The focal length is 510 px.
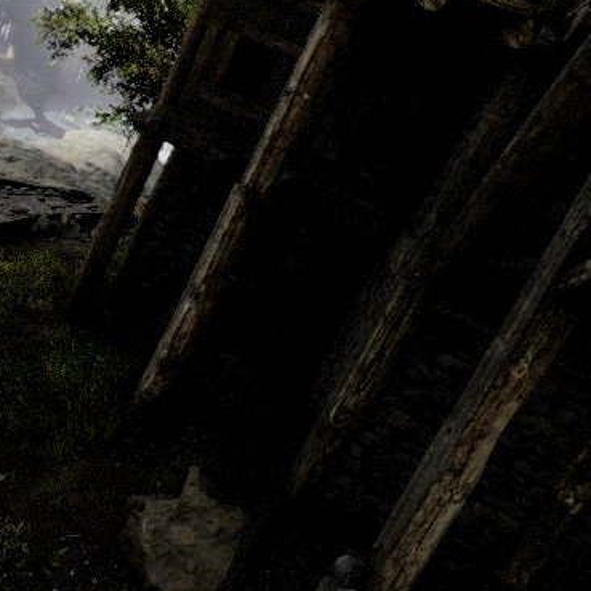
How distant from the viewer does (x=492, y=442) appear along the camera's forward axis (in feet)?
12.3

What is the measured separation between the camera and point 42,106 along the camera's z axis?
178 ft

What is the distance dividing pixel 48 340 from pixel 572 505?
24.7 feet

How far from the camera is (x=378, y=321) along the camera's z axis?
605cm

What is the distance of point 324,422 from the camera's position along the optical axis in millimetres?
6491

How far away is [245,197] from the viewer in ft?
19.8

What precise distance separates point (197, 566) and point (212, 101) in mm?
6528

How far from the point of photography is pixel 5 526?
16.8ft

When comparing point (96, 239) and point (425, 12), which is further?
point (96, 239)

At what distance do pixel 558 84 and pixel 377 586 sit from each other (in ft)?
13.2

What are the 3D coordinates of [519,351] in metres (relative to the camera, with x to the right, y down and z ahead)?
(1.48, 0.34, 3.51)

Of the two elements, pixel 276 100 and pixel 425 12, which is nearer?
pixel 425 12

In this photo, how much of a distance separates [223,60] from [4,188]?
12614 millimetres

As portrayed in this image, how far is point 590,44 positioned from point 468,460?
3029 millimetres

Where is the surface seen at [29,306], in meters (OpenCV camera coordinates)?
(-5.07, 0.15, 9.76)

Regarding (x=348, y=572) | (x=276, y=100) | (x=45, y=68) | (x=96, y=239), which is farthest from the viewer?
(x=45, y=68)

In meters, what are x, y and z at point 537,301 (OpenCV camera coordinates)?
(1.56, 0.01, 3.39)

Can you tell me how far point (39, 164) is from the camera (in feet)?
66.7

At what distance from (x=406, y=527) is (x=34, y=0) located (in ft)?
231

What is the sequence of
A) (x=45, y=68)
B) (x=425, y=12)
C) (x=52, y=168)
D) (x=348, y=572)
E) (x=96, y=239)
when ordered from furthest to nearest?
(x=45, y=68)
(x=52, y=168)
(x=96, y=239)
(x=425, y=12)
(x=348, y=572)

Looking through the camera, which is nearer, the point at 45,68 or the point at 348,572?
the point at 348,572

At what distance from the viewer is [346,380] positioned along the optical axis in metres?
6.30

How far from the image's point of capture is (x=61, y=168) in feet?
70.6
